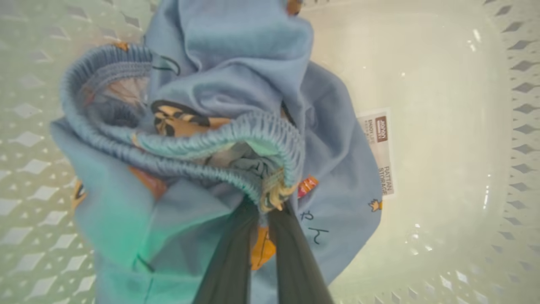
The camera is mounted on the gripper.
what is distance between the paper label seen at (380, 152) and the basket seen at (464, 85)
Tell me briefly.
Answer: Looks like 2.2 inches.
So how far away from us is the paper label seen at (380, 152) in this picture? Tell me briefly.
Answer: Around 4.5 inches.
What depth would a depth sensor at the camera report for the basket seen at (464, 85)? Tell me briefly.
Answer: Around 4.1 inches.
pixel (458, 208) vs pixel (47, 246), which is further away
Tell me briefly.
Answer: pixel (458, 208)
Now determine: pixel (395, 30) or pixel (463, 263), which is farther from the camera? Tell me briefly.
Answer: Pixel (463, 263), I'd say.
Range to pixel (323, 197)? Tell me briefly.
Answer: I'd say 4.4 inches.
